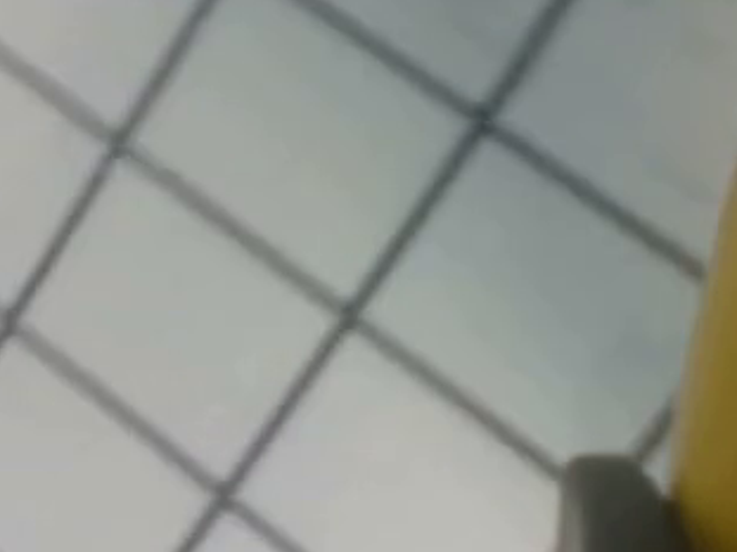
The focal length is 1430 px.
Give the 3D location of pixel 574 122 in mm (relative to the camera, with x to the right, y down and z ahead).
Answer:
(32, -24, 225)

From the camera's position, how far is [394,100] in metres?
0.233

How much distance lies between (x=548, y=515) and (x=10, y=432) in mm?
97

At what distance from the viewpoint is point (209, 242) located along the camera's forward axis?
0.798 ft

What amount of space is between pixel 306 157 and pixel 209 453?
0.054 metres

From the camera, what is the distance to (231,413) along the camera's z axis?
0.800 feet

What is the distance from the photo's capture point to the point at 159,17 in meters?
0.244

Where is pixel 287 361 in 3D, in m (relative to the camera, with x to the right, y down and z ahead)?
(-0.014, 0.014, 0.240)

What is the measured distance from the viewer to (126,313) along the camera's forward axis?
24.8 centimetres

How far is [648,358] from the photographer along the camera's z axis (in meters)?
0.223

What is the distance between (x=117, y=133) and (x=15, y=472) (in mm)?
64

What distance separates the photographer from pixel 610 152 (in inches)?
8.78

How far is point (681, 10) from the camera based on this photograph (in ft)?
0.721

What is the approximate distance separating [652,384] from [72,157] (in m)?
0.106

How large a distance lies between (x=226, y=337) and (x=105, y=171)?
36mm

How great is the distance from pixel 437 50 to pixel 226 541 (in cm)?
9.0

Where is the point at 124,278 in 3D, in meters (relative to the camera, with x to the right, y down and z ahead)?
(-0.042, 0.000, 0.248)

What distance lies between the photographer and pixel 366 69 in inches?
9.22
